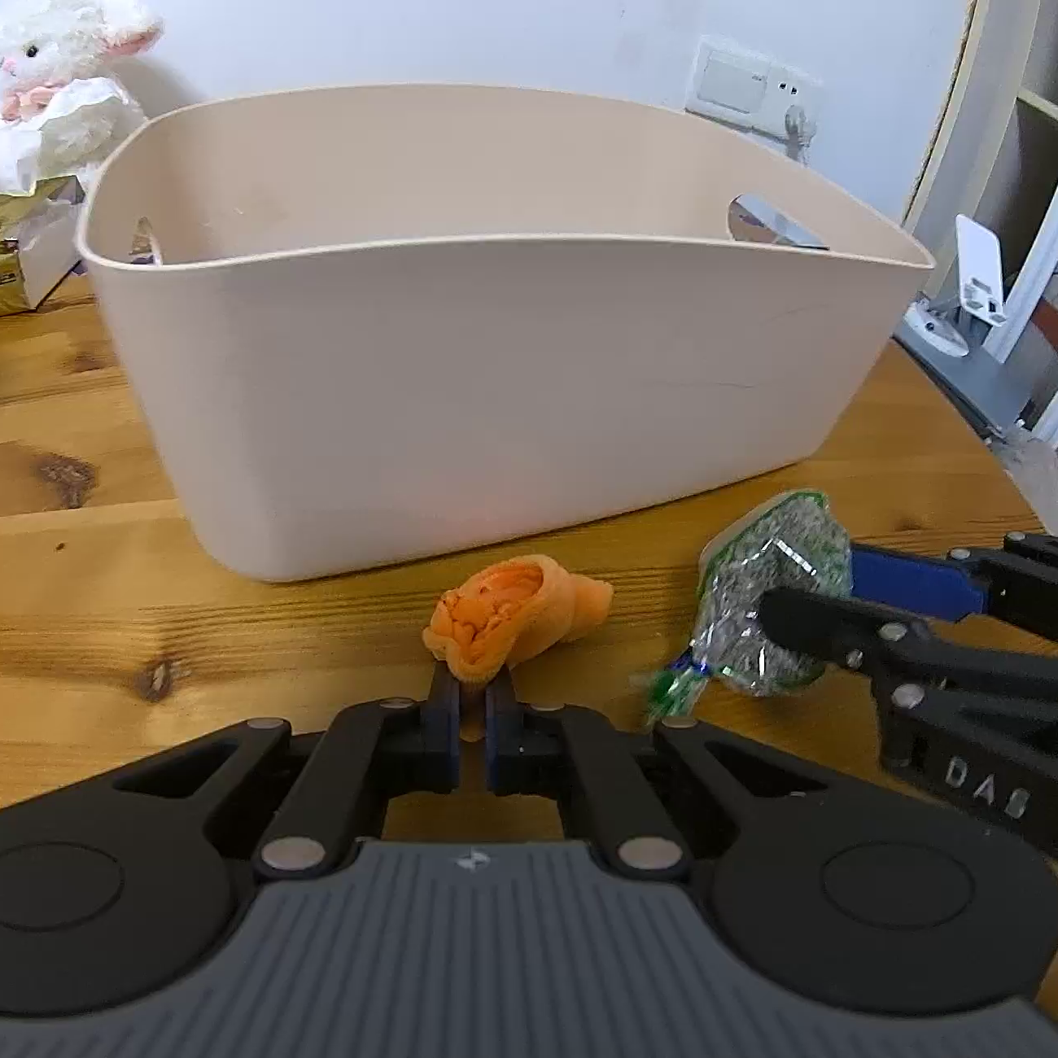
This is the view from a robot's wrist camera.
Q1. Set down on a tray, which would leave more free space on it, the orange cloth @ (512,609) or the bin @ (472,389)?
A1. the orange cloth

Q2. At the same range, which of the orange cloth @ (512,609) or the bin @ (472,389) would return more points to a depth camera?
A2. the bin

